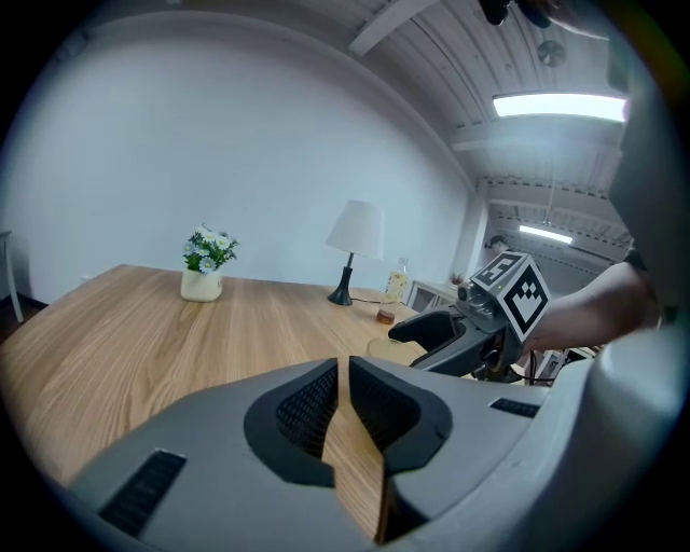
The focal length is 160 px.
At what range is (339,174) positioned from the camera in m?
1.209

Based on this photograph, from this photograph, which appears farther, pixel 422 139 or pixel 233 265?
pixel 422 139

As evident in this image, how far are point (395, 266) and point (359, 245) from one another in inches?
57.11

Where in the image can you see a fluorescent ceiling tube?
(557, 106)

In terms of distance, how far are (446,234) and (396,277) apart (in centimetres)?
236.8

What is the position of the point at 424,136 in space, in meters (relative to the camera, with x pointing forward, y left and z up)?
(1.515, -0.953, 1.650)

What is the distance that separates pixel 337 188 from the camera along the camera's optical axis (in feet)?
4.074

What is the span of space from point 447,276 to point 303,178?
278.2 centimetres

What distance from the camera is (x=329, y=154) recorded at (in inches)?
44.04

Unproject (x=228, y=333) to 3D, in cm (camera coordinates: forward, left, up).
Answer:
(27.2, 23.3, -12.2)

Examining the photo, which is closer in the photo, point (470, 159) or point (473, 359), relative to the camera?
point (473, 359)

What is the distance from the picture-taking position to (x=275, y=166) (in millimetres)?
965

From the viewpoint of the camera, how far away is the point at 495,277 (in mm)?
153

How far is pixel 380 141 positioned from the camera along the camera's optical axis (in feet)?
4.219

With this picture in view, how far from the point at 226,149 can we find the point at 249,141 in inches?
6.23

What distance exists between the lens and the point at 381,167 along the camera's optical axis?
137.6 cm

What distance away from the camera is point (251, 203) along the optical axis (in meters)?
0.966

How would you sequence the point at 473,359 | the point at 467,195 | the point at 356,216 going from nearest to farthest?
the point at 473,359 < the point at 356,216 < the point at 467,195
